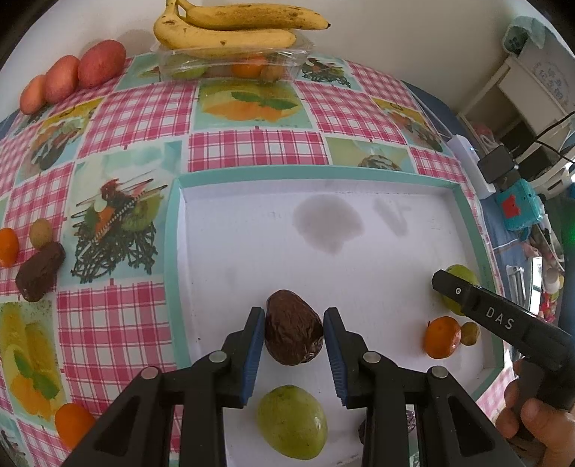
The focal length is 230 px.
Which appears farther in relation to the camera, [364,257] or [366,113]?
[366,113]

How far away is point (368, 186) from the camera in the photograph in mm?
193

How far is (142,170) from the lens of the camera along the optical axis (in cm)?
15.7

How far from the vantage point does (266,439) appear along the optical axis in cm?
8.8

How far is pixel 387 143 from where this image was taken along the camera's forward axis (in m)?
0.23

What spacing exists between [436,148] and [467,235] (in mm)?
140

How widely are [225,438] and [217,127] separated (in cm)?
24.0

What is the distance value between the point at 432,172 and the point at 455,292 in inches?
6.55

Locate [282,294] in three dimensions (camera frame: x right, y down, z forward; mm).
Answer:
(-3, 34, 125)

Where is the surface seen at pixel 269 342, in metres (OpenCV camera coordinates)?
(-0.010, 0.057, 0.111)

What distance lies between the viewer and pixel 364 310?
15.5 cm

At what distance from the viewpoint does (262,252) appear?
0.15 m

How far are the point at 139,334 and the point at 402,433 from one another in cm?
14.9

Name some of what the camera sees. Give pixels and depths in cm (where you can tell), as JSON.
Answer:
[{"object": "green fruit", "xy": [292, 421], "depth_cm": 8.6}, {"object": "clear plastic box", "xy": [231, 62]}, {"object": "wrinkled brown fruit", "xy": [293, 328], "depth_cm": 10.8}, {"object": "small yellowish fruit", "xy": [469, 333], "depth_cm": 15.3}, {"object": "orange", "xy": [5, 247]}, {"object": "dark brown fruit", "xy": [40, 276]}]

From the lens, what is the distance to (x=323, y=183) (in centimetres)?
17.8

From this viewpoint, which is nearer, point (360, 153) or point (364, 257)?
point (364, 257)

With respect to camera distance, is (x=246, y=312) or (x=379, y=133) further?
(x=379, y=133)

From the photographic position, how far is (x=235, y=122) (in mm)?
192
